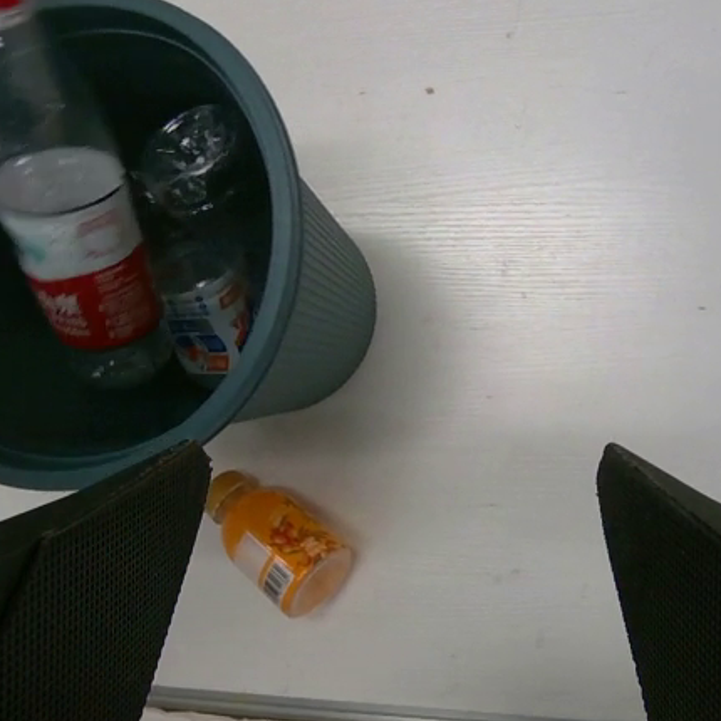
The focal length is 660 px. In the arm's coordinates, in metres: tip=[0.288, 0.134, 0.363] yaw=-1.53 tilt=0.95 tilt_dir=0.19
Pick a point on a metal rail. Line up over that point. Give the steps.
Metal rail: pixel (394, 716)
Where the gripper would land: (516, 427)
Offset right in the picture ≈ -0.091 m
Offset up in the picture ≈ -0.224 m
Picture right, in the arm's axes = (cos(yaw), sin(yaw)) = (cos(-1.53), sin(-1.53)) = (0.041, -0.999)
Picture up, in the arm's axes = (-sin(yaw), cos(yaw)) = (0.999, 0.041)
Move = offset right × picture right + offset up × picture up = -0.091 × (0.041, -0.999) + (-0.224) × (0.999, 0.041) = (-0.228, 0.082) m
New position = tip + move = (0.288, 0.134) + (-0.228, 0.082) = (0.060, 0.216) m
Distance to move = √((-0.228)² + 0.082²) = 0.242 m
Lined up before moving (within 0.02 m)? 0.242 ≥ 0.02, so no
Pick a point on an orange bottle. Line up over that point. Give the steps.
Orange bottle: pixel (279, 549)
Where the gripper would land: (516, 427)
Offset right in the picture ≈ -0.158 m
Offset up in the picture ≈ -0.086 m
Picture right, in the arm's axes = (cos(yaw), sin(yaw)) = (cos(-1.53), sin(-1.53)) = (0.041, -0.999)
Picture up, in the arm's axes = (-sin(yaw), cos(yaw)) = (0.999, 0.041)
Move = offset right × picture right + offset up × picture up = -0.158 × (0.041, -0.999) + (-0.086) × (0.999, 0.041) = (-0.092, 0.154) m
New position = tip + move = (0.288, 0.134) + (-0.092, 0.154) = (0.196, 0.288) m
Distance to move = √((-0.092)² + 0.154²) = 0.179 m
Lined up before moving (within 0.02 m)? 0.179 ≥ 0.02, so no
